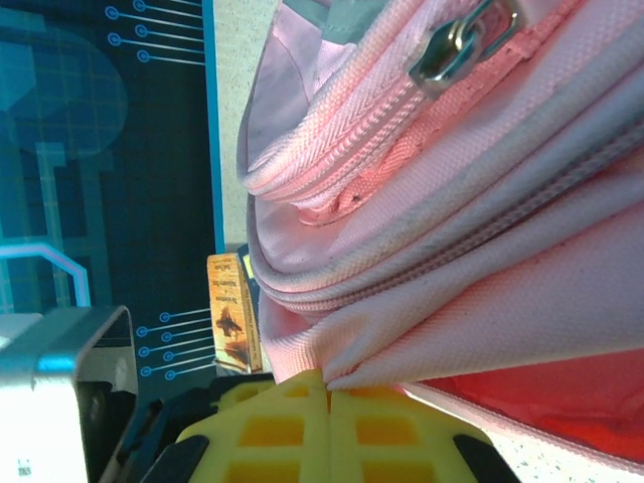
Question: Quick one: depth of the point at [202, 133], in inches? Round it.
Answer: I'd say 27 in.

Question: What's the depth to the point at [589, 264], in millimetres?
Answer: It's about 68 mm away.

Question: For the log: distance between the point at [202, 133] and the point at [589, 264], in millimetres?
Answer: Around 694 mm, point to point.

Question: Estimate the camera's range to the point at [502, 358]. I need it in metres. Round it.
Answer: 0.07 m or so.

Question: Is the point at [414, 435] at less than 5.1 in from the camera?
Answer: Yep

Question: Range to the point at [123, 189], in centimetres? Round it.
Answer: It's about 63 cm away.

